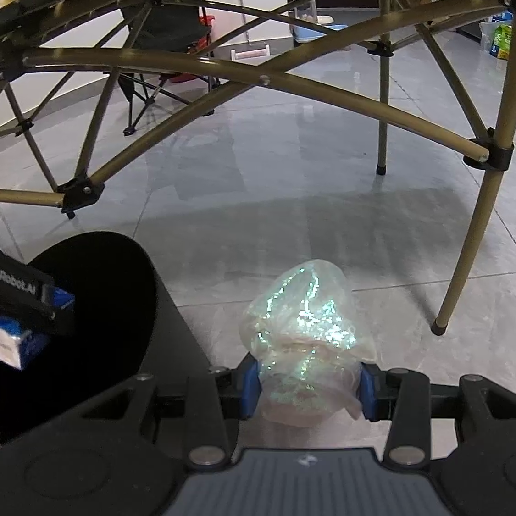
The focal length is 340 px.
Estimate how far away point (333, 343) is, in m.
0.117
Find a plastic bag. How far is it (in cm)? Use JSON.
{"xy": [303, 336], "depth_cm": 11.8}
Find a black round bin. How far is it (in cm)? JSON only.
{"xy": [130, 325], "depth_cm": 37.3}
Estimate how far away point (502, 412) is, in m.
0.074
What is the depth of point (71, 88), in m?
1.452
